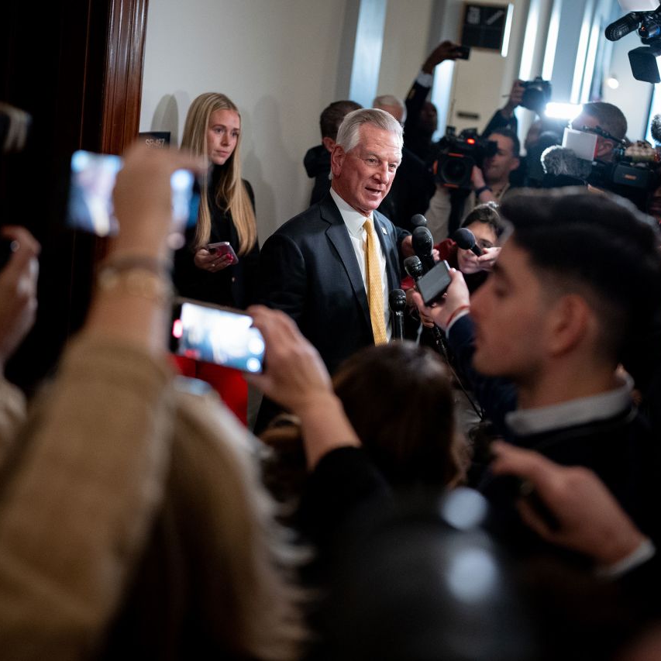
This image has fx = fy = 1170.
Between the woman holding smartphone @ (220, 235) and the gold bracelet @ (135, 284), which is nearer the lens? It looks like the gold bracelet is nearer.
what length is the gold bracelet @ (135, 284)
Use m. I'd say 0.075 m.
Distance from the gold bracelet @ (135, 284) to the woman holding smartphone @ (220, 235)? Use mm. I'd say 1869 mm.
